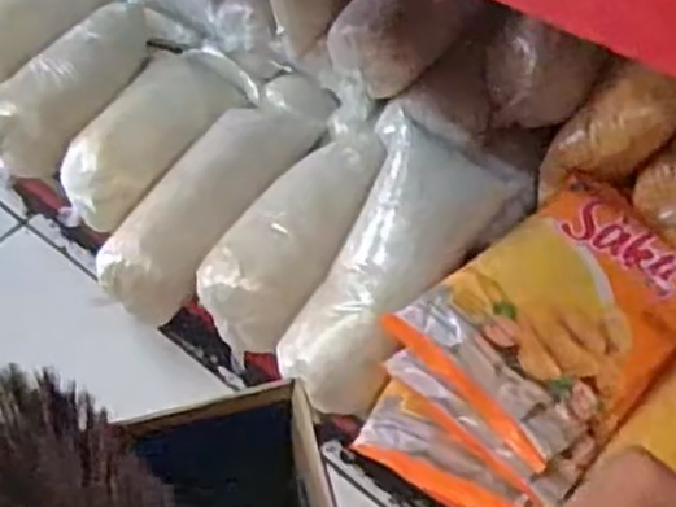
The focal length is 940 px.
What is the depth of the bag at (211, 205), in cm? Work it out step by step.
Endpoints: (285, 110), (124, 308)
Actual size ≈ 20.3 cm
Apparent size = sqrt((285 - 124)^2 + (308 - 110)^2) = 255 px
Depth = focal length * actual size / apparent size = 940 * 20.3 / 255 = 74.8 cm
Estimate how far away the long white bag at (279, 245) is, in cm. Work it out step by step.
Endpoints: (371, 131), (225, 343)
Actual size ≈ 19.4 cm
Apparent size = sqrt((371 - 225)^2 + (343 - 131)^2) = 257 px
Depth = focal length * actual size / apparent size = 940 * 19.4 / 257 = 71.0 cm
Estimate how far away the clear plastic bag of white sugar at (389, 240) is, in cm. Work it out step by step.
Endpoints: (458, 144), (338, 414)
Actual size ≈ 21.2 cm
Apparent size = sqrt((458 - 338)^2 + (414 - 144)^2) = 295 px
Depth = focal length * actual size / apparent size = 940 * 21.2 / 295 = 67.6 cm
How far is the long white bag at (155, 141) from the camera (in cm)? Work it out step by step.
Endpoints: (71, 210), (232, 61)
Actual size ≈ 19.1 cm
Apparent size = sqrt((232 - 71)^2 + (210 - 61)^2) = 219 px
Depth = focal length * actual size / apparent size = 940 * 19.1 / 219 = 82.0 cm
